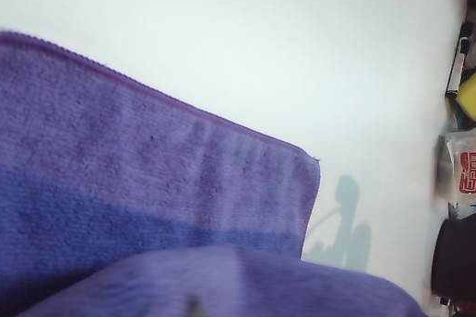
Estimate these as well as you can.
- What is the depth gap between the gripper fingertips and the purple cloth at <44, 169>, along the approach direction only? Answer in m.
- 0.068 meters.
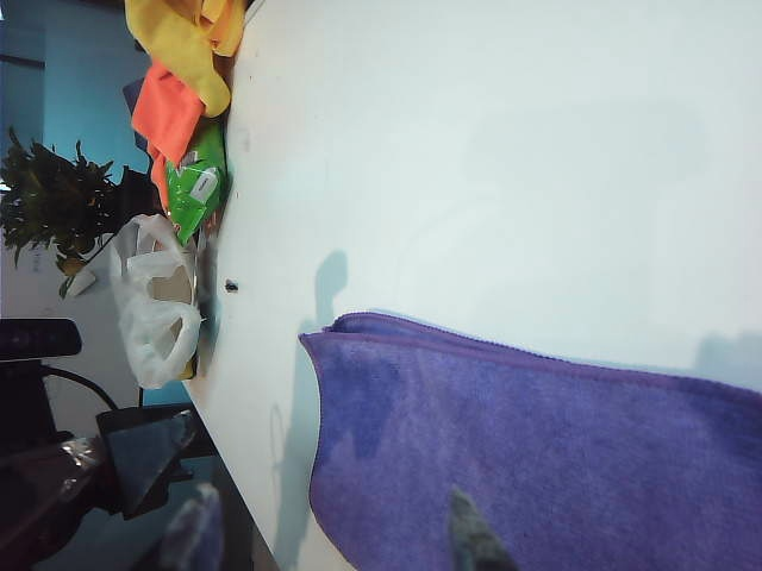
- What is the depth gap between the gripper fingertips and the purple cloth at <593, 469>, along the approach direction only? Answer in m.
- 0.064 meters.
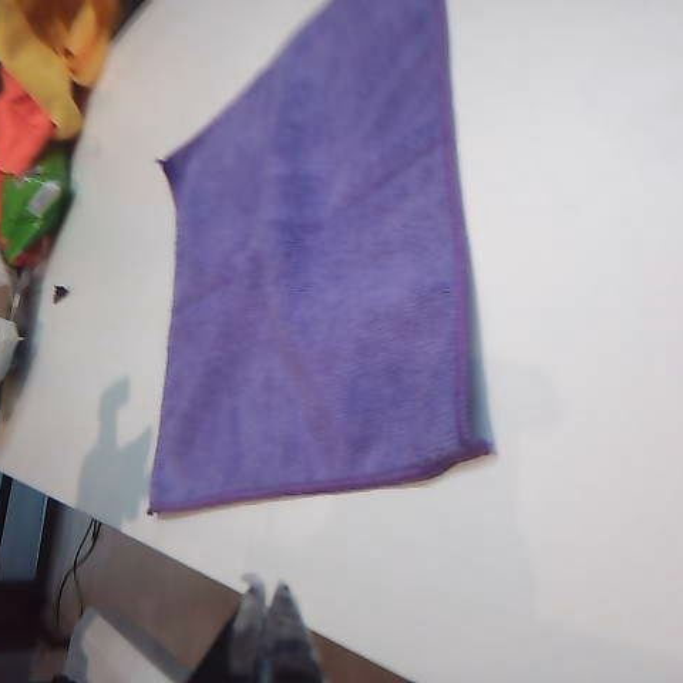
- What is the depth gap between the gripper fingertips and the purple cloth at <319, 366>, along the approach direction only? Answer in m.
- 0.211 meters.
